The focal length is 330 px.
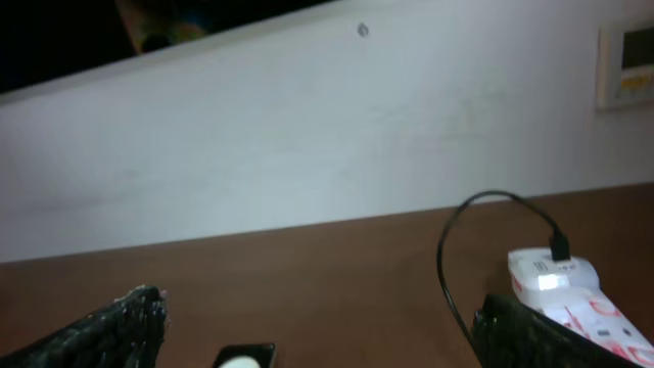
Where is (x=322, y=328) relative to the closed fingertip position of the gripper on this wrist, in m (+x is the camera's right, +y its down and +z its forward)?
(-0.002, 0.142, 0.308)

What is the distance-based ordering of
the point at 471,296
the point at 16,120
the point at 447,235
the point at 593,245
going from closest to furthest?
the point at 471,296 < the point at 593,245 < the point at 447,235 < the point at 16,120

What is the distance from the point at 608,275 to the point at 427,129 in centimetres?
32.8

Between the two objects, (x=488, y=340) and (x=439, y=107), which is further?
(x=439, y=107)

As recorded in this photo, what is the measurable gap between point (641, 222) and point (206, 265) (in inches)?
27.15

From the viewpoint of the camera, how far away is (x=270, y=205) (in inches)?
27.24

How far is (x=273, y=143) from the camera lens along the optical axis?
64.5cm

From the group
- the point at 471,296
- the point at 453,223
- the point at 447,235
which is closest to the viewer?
the point at 471,296

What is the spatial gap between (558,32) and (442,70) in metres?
0.178

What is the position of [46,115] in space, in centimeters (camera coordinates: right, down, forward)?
(-59.1, -14.6, 70.0)

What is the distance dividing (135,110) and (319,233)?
0.445 m

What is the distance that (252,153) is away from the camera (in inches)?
25.95

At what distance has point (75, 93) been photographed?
673 mm

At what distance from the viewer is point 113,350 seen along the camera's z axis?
0.073 m

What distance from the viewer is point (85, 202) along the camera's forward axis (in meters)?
0.760

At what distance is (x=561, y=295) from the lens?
0.316m

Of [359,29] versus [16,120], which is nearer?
[359,29]

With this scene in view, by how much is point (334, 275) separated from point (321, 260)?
55 mm

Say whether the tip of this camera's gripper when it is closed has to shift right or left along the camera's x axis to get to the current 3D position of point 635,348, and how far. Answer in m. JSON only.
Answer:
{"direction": "right", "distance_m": 0.253}

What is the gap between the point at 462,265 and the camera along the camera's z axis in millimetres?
459

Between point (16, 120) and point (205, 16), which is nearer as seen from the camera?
point (205, 16)

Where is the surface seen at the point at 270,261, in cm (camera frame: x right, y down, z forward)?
(-9.4, 13.7, 58.4)

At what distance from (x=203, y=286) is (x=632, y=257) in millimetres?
602

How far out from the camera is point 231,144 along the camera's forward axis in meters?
0.659

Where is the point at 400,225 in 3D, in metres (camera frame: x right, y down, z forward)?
(0.139, 0.077, 0.605)

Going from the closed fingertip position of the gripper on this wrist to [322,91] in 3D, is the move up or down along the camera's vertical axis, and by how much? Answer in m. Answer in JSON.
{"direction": "up", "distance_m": 0.200}

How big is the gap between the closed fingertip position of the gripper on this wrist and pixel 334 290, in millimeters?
390
